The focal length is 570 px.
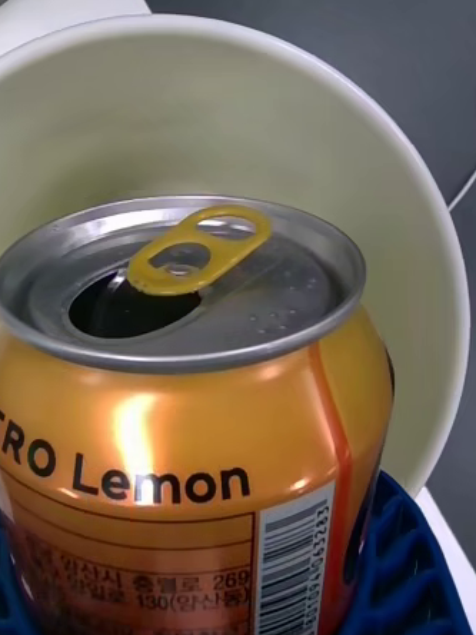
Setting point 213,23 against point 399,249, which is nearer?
point 213,23

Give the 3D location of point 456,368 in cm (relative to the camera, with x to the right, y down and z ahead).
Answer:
(7.5, 1.7, 20.1)

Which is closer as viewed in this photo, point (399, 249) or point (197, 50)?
point (197, 50)

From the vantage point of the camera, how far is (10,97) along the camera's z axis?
0.590ft

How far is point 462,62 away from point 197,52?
0.423m

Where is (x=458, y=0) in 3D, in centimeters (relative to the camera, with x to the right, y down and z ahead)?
(20.3, -29.2, 51.4)

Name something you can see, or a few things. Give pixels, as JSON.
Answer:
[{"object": "can", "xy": [185, 439]}]

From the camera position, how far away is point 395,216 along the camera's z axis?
21.5 cm

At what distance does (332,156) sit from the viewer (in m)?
0.222

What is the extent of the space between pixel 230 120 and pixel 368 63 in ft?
1.060

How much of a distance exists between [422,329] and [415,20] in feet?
1.339

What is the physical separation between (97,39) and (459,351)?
15.9 cm

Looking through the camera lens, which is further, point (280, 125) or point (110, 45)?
point (280, 125)

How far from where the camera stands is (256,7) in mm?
471

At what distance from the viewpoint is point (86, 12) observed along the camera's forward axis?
38.2cm

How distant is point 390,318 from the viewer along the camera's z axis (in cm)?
23.0

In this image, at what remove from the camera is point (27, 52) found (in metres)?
0.164

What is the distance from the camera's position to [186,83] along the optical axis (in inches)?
8.17
